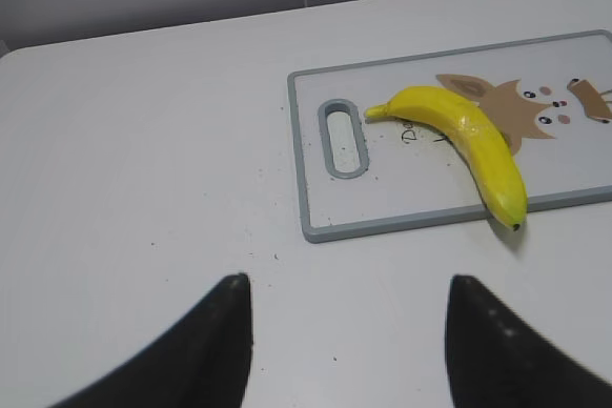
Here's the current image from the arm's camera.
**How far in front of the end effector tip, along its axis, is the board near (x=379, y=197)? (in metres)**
~0.314 metres

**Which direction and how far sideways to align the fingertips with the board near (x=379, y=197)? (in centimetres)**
Right 3.2 centimetres

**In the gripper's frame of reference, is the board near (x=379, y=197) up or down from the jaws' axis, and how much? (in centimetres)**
Down 10.5 centimetres

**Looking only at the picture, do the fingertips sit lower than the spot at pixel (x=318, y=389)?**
No

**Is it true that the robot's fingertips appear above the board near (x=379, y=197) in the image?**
No

